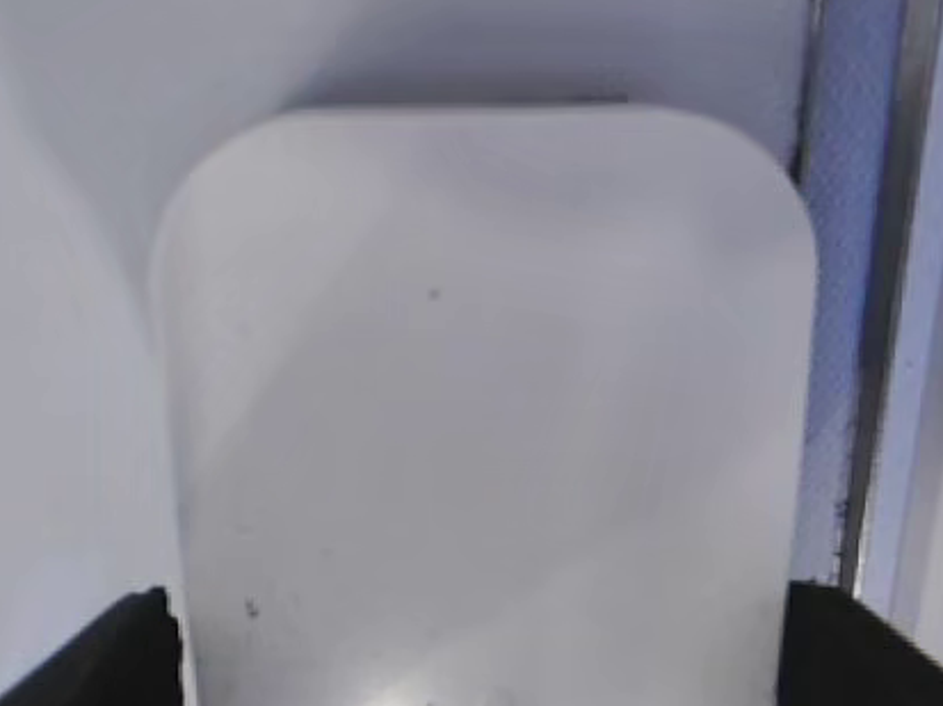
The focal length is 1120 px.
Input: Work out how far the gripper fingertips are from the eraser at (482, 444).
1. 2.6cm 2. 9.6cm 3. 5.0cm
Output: 1
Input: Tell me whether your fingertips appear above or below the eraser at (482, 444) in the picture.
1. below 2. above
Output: 1
